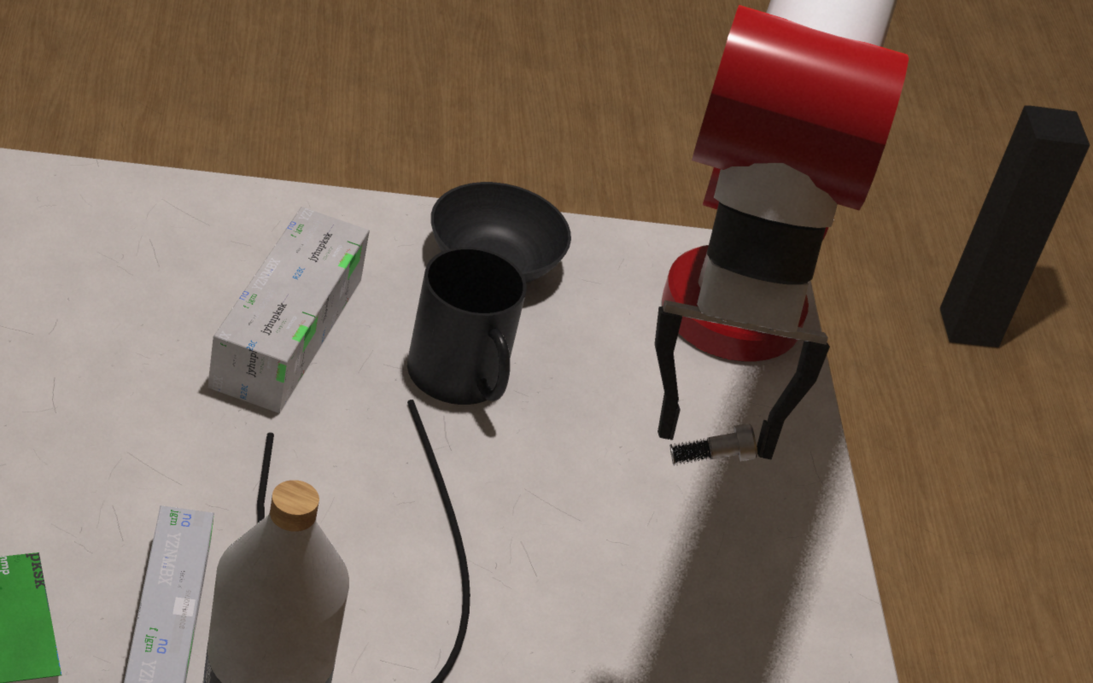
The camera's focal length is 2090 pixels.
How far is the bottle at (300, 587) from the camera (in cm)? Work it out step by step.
Physical size: about 8.6 cm
Endpoints: (216, 577), (348, 593)
Apparent size = sqrt((348 - 216)^2 + (593 - 577)^2) = 133 px
Distance = focal length * physical size / apparent size = 2090 * 8.6 / 133 = 135.1 cm
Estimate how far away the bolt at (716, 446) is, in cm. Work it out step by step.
Physical size: about 5.8 cm
Endpoints: (671, 454), (755, 440)
Apparent size = sqrt((755 - 671)^2 + (454 - 440)^2) = 85 px
Distance = focal length * physical size / apparent size = 2090 * 5.8 / 85 = 142.6 cm
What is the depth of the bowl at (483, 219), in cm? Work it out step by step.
Physical size: about 13.5 cm
Endpoints: (435, 202), (567, 250)
Apparent size = sqrt((567 - 435)^2 + (250 - 202)^2) = 140 px
Distance = focal length * physical size / apparent size = 2090 * 13.5 / 140 = 201.5 cm
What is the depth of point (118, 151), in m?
3.232
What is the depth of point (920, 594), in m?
2.853
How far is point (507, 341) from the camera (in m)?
1.842
